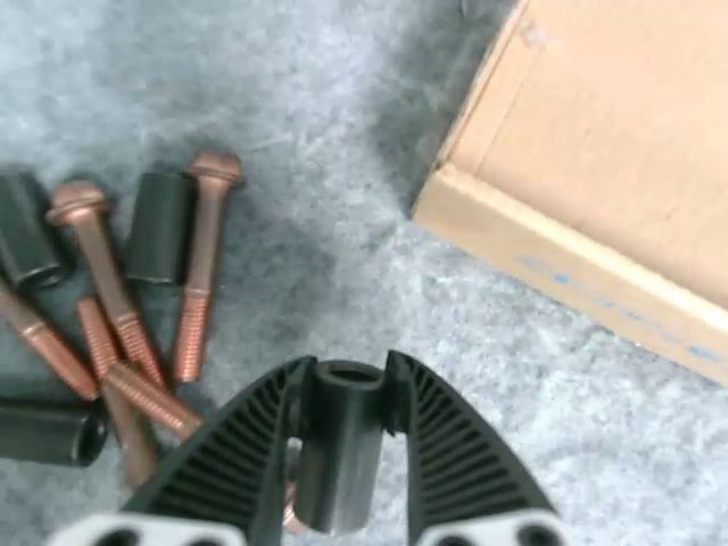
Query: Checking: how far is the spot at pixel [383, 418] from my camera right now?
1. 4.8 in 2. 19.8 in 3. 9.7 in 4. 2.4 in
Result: 1. 4.8 in
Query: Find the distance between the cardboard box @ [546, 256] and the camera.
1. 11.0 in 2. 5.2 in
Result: 2. 5.2 in
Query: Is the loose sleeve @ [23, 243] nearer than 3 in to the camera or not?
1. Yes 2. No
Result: 2. No
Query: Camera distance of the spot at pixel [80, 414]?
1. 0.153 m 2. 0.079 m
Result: 1. 0.153 m
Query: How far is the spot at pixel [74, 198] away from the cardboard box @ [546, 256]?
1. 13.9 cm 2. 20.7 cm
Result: 1. 13.9 cm
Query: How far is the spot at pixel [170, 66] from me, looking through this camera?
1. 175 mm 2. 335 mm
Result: 1. 175 mm
